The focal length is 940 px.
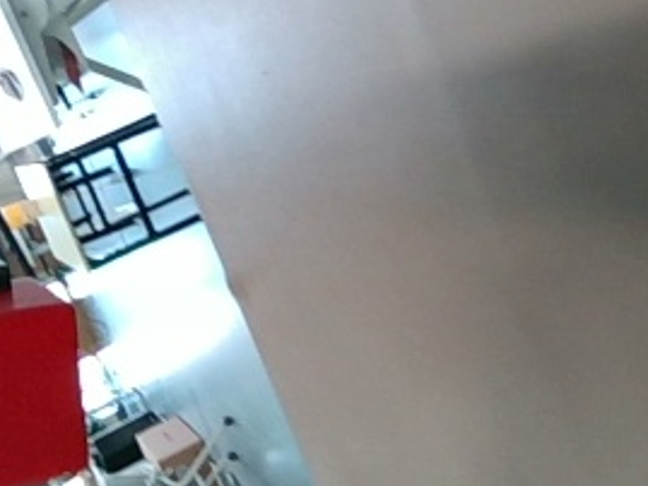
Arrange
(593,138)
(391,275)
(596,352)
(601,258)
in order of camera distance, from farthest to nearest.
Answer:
1. (391,275)
2. (596,352)
3. (601,258)
4. (593,138)

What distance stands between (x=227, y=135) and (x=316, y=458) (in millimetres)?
539

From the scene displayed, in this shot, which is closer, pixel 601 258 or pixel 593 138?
pixel 593 138

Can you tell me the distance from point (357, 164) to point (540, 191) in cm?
25.5

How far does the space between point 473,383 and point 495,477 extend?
106 millimetres

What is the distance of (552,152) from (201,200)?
0.845m

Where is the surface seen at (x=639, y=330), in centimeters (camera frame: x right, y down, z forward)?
(19.4, 5.4, 62.3)

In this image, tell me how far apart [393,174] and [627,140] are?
0.286 metres

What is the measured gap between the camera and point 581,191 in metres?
0.610

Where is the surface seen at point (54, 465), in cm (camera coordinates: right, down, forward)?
(-9.0, 7.5, 30.6)

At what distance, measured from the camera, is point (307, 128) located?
0.936 metres

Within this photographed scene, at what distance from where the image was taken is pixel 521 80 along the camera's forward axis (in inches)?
24.05

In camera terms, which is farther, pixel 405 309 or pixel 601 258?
pixel 405 309

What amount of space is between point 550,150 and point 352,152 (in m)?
0.278

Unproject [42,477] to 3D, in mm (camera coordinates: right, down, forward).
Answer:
(-94, 79, 306)

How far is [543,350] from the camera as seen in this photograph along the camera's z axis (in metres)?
0.735

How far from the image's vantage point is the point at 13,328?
0.293 meters

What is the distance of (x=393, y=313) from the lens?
3.112 feet

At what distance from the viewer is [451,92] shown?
686 millimetres

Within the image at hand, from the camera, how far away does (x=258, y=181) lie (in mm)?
1128

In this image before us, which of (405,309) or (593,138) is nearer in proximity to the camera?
(593,138)

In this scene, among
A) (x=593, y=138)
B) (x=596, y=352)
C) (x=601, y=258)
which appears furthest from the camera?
(x=596, y=352)

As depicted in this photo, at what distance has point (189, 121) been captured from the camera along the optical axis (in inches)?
50.02
